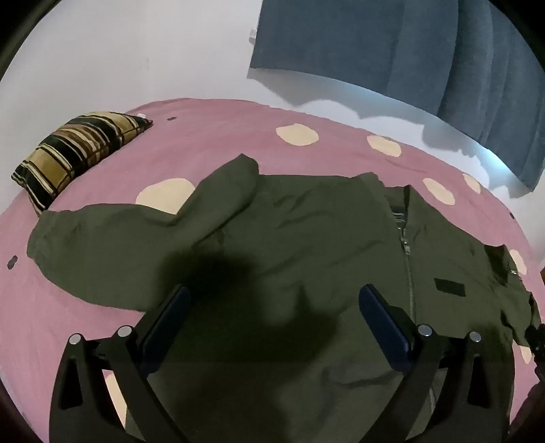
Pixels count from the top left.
> What distance separates pixel [433, 162] from the camera?
A) 10.4 inches
B) 19.3 inches
B
> Relative to pixel [139, 270], how far back does pixel [418, 76] sit?
A) 10.3 inches
B) 5.8 inches
A
> Please report the distance between the lens and pixel [151, 90].
A) 51.3 inches
B) 29.9 inches
C) 17.5 inches
B
> distance camera pixel [164, 151]
A) 8.0 inches
B) 27.4 inches
C) 14.9 inches
D) 4.4 inches
C
> Depth reading at pixel [387, 171]?
A) 16.3 inches
B) 24.6 inches
C) 55.8 inches
D) 37.0 inches
A
> Depth of pixel [238, 212] from the viewer?
A) 9.4 inches
B) 19.2 inches
C) 39.5 inches
A
> how far away is pixel [433, 162] from pixel [418, 76]
A) 12.7 inches
B) 23.0 inches
A
> Straight-line distance, pixel [164, 151] to pixel [139, 270]?
A) 11.8 inches
B) 7.0 inches
A
